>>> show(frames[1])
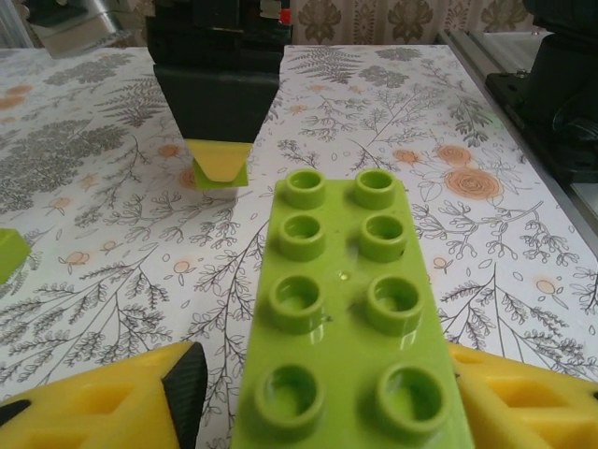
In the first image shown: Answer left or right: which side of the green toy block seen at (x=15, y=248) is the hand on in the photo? right
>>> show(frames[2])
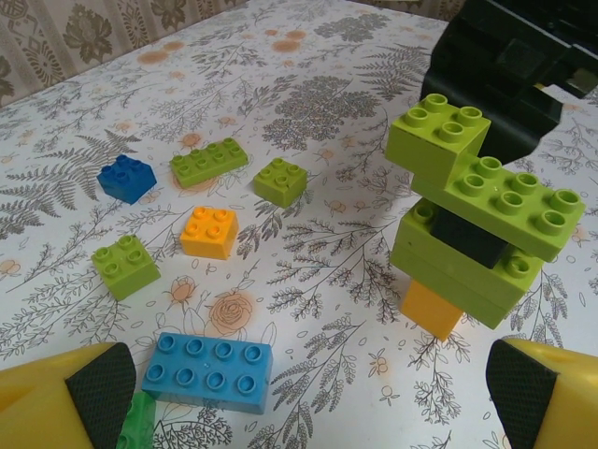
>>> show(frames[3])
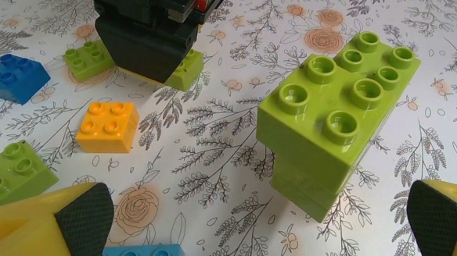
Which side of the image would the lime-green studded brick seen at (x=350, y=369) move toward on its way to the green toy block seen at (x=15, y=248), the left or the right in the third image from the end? left
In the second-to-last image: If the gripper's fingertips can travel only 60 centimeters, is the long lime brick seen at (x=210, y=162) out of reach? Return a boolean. false
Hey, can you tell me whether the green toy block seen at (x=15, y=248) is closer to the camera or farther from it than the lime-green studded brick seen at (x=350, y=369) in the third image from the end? farther
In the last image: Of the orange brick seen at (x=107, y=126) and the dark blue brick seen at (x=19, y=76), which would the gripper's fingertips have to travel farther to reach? dark blue brick
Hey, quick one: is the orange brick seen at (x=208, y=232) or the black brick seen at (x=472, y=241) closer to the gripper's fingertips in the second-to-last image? black brick
